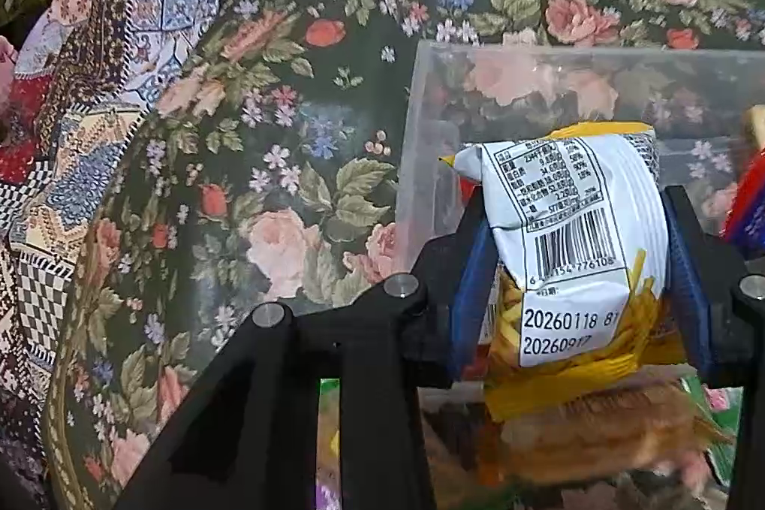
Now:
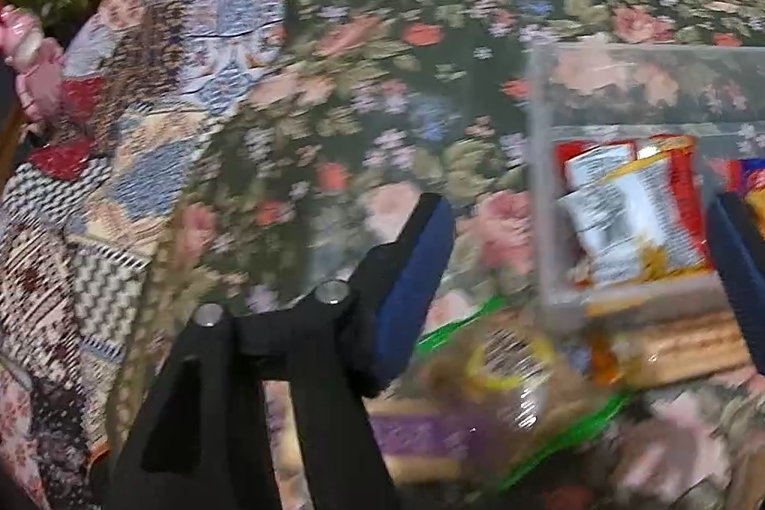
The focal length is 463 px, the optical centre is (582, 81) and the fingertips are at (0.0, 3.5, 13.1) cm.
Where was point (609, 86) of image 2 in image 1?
[533, 94]
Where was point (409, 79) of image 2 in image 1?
[302, 86]
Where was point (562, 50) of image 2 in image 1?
[478, 52]
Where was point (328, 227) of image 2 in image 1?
[207, 258]
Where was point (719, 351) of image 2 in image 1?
[634, 448]
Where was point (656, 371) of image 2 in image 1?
[556, 466]
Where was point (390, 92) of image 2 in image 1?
[279, 101]
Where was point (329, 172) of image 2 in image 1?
[211, 194]
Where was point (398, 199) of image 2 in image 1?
[281, 228]
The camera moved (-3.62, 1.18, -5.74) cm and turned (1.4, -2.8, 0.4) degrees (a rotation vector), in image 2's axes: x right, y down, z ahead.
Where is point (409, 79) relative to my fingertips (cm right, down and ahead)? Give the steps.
Same point in image 1: (302, 86)
Lens distortion: too large to triangulate
Estimated depth ≈ 31.3 cm
Right of the camera ≈ -12.3 cm
Down from the camera ≈ -0.1 cm
From the fingertips = (right, down, depth) - fingertips = (-12.3, -0.1, 31.3) - (0.0, 3.5, 13.1) = (-12.3, -3.6, 18.2) cm
Would the fingertips close on that exact spot? no
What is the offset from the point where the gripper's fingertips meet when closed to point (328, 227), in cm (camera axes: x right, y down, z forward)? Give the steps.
Same point in image 1: (207, 258)
Lens distortion: too large to triangulate
Estimated depth ≈ 23.1 cm
Right of the camera ≈ -14.9 cm
Down from the camera ≈ 8.6 cm
From the fingertips = (right, down, depth) - fingertips = (-14.9, 8.6, 23.1) - (0.0, 3.5, 13.1) = (-14.9, 5.1, 10.0) cm
Would the fingertips close on that exact spot? no
